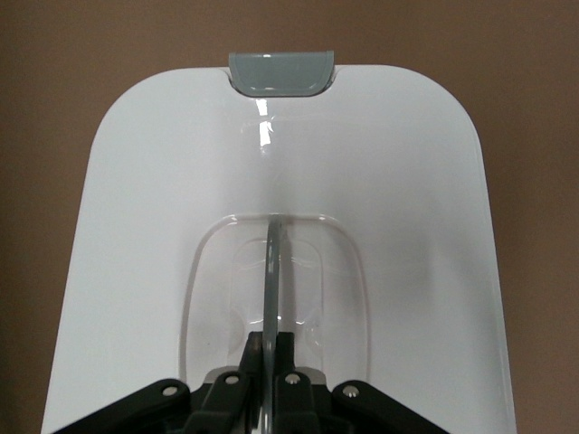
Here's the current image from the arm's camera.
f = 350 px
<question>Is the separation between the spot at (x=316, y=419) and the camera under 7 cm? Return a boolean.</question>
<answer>false</answer>
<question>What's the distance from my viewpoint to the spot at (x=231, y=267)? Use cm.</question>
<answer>19.8 cm</answer>
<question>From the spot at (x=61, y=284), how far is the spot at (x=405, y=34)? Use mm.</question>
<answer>441 mm</answer>
